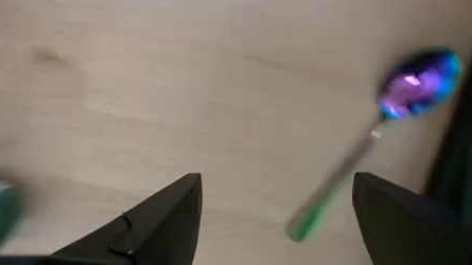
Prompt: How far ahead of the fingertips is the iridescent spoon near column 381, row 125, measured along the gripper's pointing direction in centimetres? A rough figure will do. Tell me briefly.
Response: 8 cm or so.

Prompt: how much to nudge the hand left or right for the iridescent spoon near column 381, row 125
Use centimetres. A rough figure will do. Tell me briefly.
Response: Should be 6 cm to the right.

